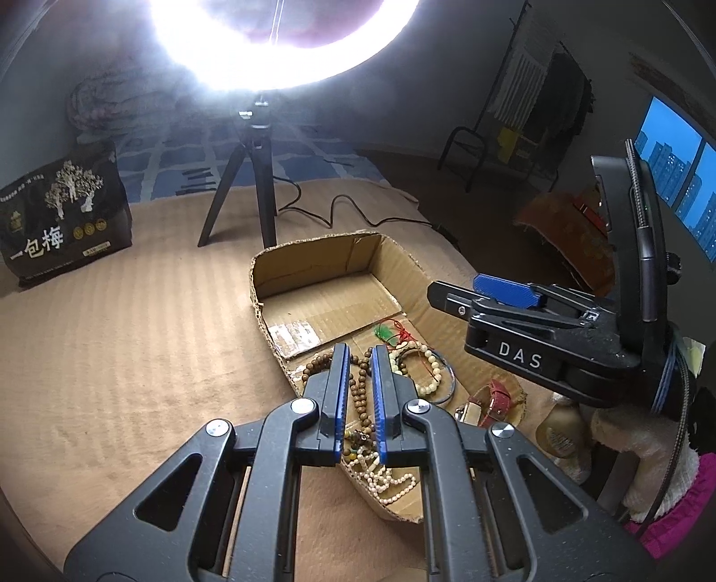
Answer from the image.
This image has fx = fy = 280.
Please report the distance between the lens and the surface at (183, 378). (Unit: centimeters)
20.5 centimeters from the camera.

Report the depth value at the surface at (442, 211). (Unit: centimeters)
Depth: 133.3 centimeters.

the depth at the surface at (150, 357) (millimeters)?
Roughly 205 millimeters.

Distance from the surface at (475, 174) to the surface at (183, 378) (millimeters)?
Close to 1854 millimeters.

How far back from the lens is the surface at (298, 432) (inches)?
2.8 inches, roughly.

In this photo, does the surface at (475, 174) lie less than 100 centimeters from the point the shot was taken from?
no

